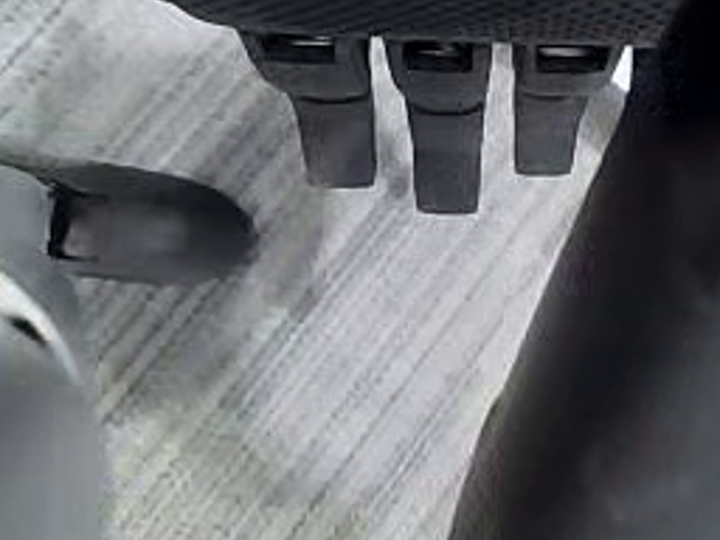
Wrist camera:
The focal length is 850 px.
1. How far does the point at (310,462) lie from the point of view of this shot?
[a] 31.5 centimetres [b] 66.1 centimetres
b
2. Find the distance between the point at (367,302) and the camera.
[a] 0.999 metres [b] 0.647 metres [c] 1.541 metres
b
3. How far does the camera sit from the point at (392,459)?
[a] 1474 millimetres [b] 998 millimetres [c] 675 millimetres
c
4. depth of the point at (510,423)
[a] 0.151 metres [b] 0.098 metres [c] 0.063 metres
b
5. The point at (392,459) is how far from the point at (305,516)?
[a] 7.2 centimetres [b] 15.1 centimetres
a
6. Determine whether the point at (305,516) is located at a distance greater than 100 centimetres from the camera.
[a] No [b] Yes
a
